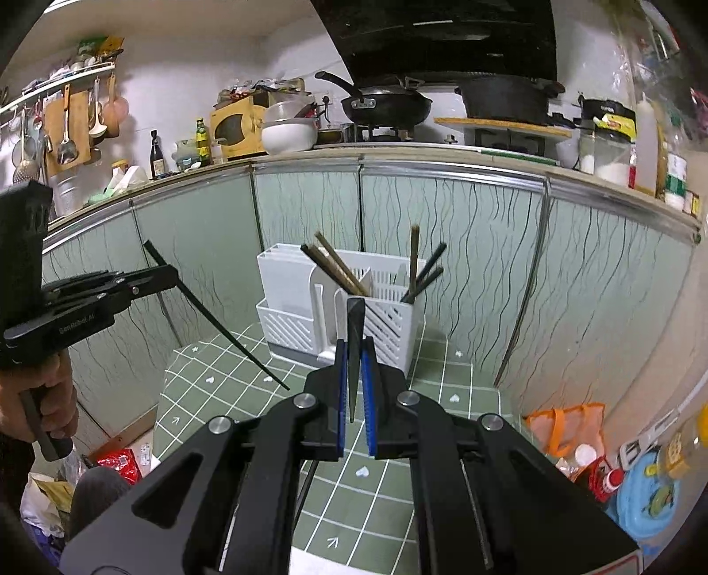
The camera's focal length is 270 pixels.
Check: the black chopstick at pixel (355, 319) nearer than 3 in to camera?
Nope.
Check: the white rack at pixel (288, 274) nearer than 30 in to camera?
Yep.
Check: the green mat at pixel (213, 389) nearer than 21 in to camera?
Yep.
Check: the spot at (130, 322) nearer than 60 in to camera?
Yep.
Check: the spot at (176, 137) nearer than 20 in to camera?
Nope.
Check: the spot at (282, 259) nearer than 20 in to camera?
Yep.
